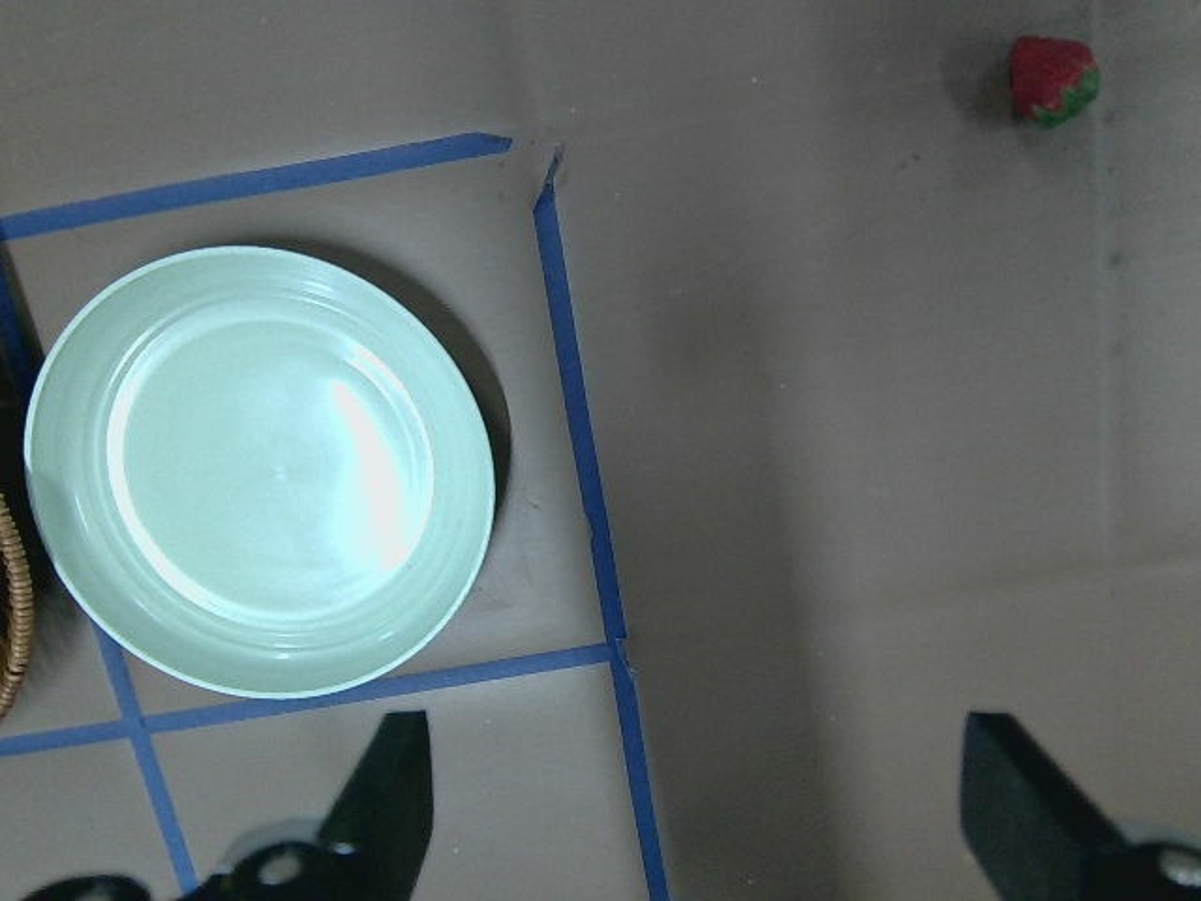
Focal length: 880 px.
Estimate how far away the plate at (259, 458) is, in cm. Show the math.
Physical size ≈ 19.9 cm
Edge pixels: (44, 365), (473, 579)
Apparent size = sqrt((473 - 44)^2 + (579 - 365)^2) = 479 px
Distance from the camera = focal length * physical size / apparent size = 880 * 19.9 / 479 = 36.6 cm
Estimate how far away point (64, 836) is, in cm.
44.6
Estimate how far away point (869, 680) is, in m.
0.44
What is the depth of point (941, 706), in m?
0.44
